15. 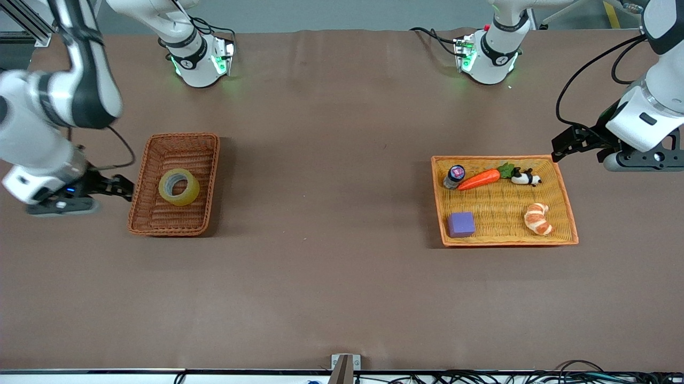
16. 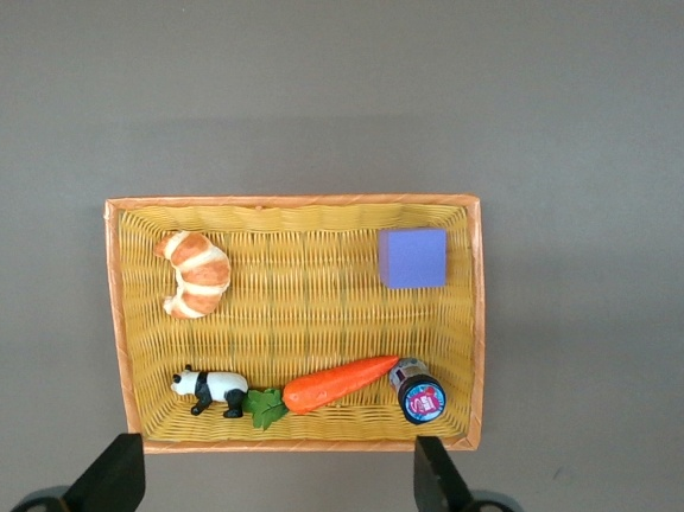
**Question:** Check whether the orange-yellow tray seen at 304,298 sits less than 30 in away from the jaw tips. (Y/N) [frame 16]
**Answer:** Y

